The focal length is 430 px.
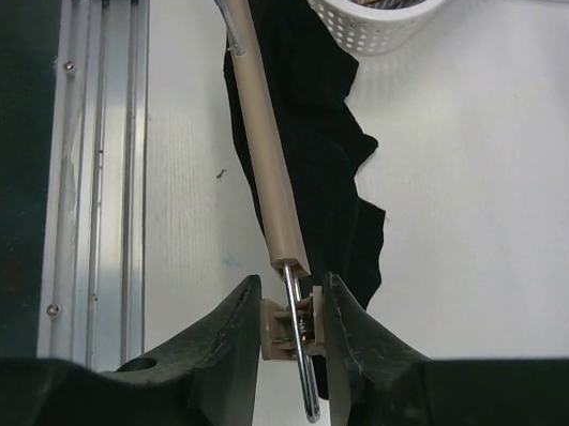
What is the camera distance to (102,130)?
0.42m

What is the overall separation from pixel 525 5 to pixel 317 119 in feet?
0.93

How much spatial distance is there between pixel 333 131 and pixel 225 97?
4.54 inches

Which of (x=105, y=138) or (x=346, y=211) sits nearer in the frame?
(x=346, y=211)

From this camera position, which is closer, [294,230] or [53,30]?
[294,230]

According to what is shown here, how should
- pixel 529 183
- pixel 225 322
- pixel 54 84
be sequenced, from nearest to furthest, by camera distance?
pixel 225 322, pixel 529 183, pixel 54 84

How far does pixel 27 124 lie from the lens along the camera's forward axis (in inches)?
16.75

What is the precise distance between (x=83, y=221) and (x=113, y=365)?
134 mm

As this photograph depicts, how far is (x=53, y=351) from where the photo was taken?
1.201 ft

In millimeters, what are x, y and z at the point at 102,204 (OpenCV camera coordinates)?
(-169, -7, 404)

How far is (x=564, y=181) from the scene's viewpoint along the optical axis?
407mm

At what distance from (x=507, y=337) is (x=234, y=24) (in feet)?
1.13

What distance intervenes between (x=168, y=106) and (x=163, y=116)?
0.01 m

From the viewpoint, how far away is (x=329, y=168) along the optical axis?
0.39 m

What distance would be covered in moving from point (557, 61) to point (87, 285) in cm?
52.7

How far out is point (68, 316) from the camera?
1.230ft

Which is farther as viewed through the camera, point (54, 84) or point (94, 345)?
point (54, 84)

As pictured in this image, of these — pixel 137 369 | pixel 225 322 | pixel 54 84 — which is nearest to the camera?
pixel 137 369

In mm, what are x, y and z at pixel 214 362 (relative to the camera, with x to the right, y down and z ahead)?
(-12, 27, 75)

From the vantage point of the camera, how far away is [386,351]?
80mm

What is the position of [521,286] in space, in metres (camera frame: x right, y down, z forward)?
(0.221, 0.068, 0.378)

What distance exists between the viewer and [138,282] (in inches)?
15.10

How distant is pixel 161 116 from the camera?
429 millimetres
